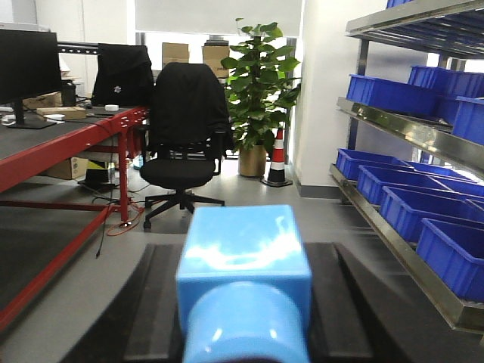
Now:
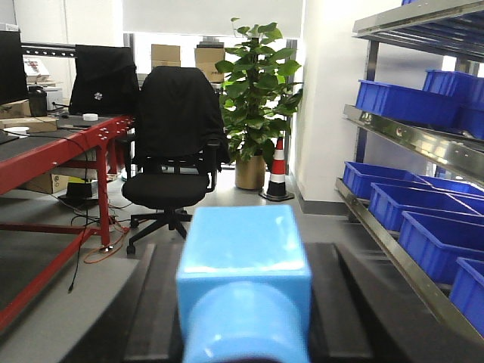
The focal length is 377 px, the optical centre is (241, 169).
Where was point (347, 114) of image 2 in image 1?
[340, 106]
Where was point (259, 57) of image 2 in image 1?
[261, 54]
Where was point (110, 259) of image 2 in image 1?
[129, 232]
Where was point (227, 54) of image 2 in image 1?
[231, 52]
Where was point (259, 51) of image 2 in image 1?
[261, 48]
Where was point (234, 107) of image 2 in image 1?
[237, 101]
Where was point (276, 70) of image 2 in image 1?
[276, 66]
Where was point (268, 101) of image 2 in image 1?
[269, 95]
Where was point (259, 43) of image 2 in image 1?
[261, 41]
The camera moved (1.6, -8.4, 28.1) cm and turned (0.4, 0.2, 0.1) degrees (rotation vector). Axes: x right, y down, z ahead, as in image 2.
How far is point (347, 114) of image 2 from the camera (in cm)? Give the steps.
Match in image 1: (340, 106)
Lens distortion: small
Corrected for the turn = (340, 106) rotated by (-0.4, -0.2, -0.1) degrees = (338, 109)
Shift in x = 338 − 347 = -9 px, too small to triangulate
Estimated depth ≈ 242.4 cm
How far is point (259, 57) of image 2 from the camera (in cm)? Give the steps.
Match in image 1: (261, 54)
Lens distortion: small
Corrected for the turn = (261, 54) rotated by (-0.4, -0.2, -0.1) degrees = (259, 57)
Shift in x = 259 − 259 = 0 px, too small to triangulate
Estimated depth ≈ 310.7 cm
